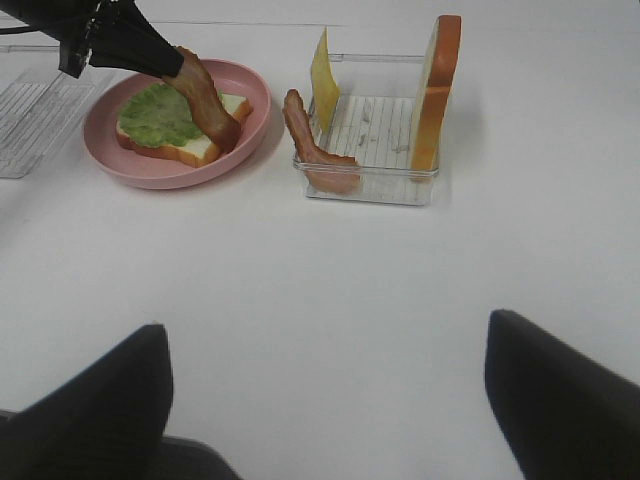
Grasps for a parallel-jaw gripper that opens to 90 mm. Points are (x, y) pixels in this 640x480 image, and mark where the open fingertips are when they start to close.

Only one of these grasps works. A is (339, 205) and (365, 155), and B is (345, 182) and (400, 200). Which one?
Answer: A

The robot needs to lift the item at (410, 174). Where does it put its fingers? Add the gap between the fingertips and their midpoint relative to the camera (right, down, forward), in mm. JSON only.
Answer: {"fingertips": [[345, 202], [369, 160]], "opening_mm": 60, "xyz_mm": [36, -39, 477]}

